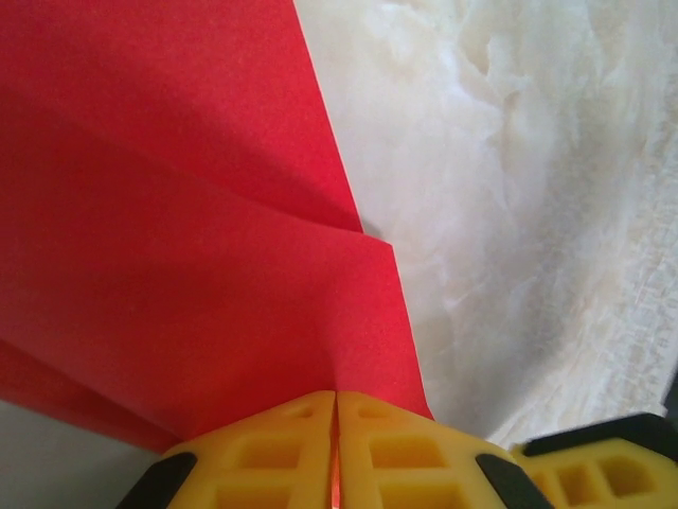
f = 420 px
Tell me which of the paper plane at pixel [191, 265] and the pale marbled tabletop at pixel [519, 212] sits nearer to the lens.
the paper plane
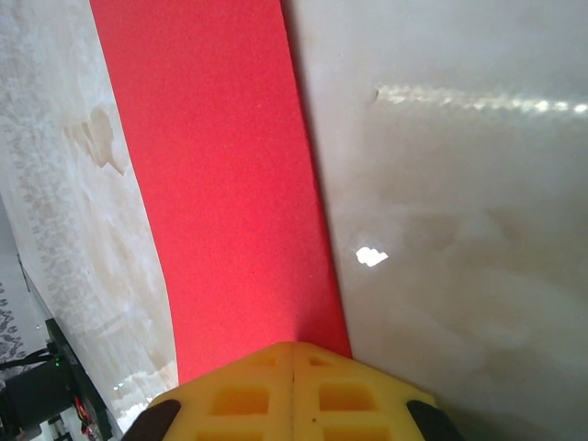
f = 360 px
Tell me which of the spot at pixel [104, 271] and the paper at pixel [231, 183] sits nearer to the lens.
the paper at pixel [231, 183]
